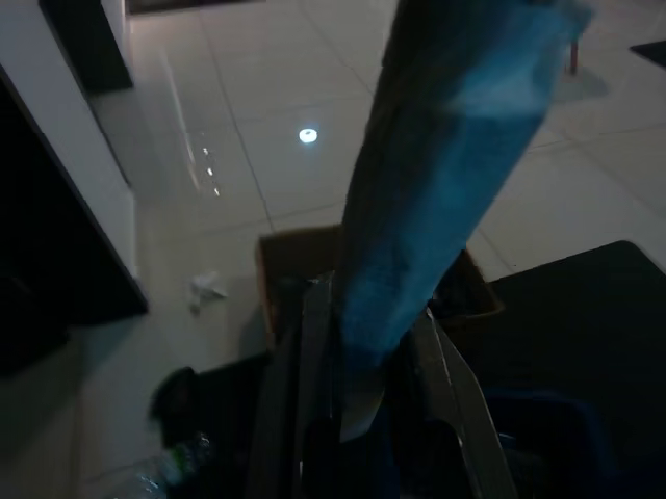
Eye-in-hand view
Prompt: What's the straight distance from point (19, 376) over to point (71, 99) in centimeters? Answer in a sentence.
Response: It comes to 57.2 centimetres.

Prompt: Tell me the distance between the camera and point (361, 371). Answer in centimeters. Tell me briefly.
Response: 7.9 centimetres.

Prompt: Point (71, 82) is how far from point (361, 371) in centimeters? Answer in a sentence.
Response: My estimate is 98.4 centimetres.

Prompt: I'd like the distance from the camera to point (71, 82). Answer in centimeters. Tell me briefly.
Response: 82.4 centimetres, roughly.

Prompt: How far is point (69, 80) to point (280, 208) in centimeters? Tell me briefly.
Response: Roughly 53.6 centimetres.

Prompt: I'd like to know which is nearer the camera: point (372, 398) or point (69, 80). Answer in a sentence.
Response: That would be point (372, 398).

